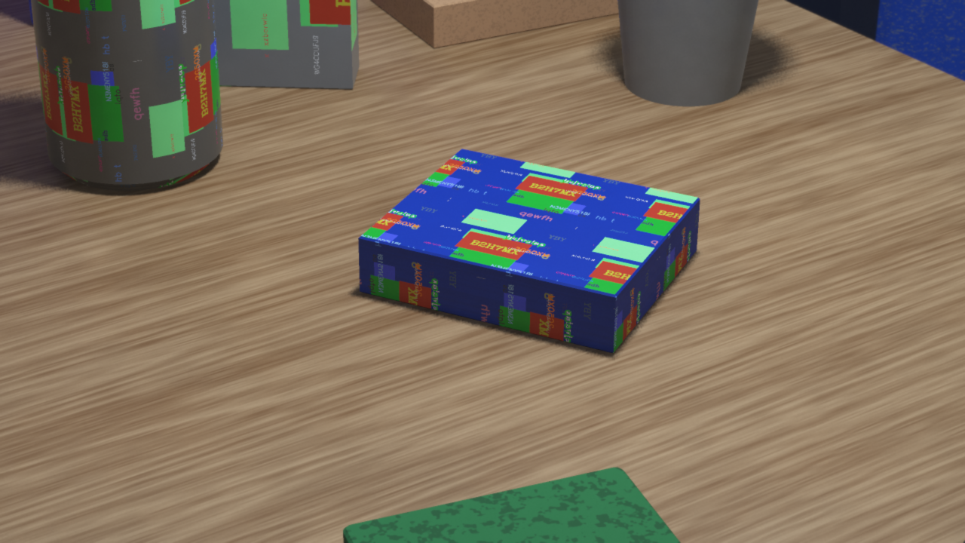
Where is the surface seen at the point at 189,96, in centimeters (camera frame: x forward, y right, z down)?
(85.6, -12.9, -7.7)

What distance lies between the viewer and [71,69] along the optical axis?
83.9cm

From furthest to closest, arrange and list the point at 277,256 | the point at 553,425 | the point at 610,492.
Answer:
1. the point at 277,256
2. the point at 553,425
3. the point at 610,492

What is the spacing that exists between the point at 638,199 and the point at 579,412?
0.130 meters

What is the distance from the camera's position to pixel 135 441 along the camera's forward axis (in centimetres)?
69.1

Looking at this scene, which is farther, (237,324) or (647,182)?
(647,182)

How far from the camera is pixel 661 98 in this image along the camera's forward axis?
3.134 ft

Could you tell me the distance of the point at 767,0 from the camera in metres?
1.085

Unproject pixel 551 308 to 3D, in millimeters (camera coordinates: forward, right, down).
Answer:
(749, 27, 14)

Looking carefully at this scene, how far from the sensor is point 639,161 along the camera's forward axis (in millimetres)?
898

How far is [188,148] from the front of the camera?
0.866 m

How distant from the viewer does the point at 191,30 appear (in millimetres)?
844

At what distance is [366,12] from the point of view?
3.495ft

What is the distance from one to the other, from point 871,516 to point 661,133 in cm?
31.5

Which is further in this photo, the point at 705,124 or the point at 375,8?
the point at 375,8

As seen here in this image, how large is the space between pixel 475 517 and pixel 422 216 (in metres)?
0.208

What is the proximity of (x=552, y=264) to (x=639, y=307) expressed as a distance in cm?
3.9
